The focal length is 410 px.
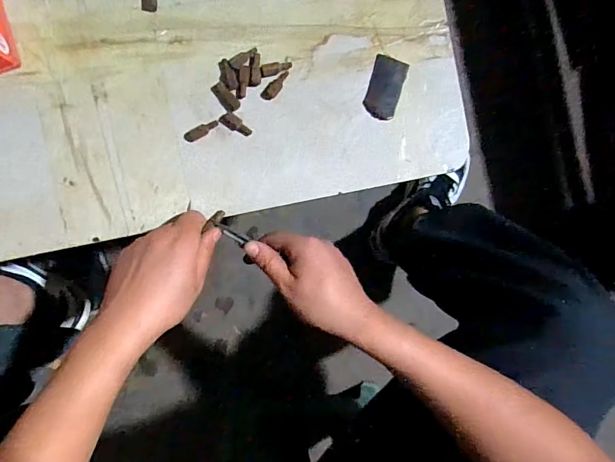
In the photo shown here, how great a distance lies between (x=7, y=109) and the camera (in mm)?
395

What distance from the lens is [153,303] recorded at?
0.324m

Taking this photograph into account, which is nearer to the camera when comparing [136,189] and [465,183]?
[136,189]

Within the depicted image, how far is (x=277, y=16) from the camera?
404 millimetres

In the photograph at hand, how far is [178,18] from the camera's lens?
40.2cm

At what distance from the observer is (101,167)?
40.2cm

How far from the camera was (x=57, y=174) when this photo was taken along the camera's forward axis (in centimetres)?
40.2

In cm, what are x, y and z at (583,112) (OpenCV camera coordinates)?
(56.6, -24.2, 84.7)

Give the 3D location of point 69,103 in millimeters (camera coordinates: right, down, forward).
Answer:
(-231, -124, 400)

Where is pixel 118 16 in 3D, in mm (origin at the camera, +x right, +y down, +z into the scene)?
(-184, -208, 399)

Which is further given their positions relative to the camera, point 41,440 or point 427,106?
point 427,106

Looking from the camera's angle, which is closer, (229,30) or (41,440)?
(41,440)

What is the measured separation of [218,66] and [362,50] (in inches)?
5.61

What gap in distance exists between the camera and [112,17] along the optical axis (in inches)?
15.73

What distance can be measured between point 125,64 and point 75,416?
0.313 meters

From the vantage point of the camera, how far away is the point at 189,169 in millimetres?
404

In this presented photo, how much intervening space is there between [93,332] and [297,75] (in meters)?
0.289

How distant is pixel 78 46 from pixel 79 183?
0.133 m

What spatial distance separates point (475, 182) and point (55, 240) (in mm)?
751

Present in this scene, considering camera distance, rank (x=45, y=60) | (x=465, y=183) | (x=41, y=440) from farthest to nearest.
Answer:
(x=465, y=183)
(x=45, y=60)
(x=41, y=440)

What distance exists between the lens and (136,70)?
399mm

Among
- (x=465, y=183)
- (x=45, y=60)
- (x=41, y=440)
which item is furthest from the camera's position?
(x=465, y=183)

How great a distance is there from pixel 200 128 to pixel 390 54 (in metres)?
0.200
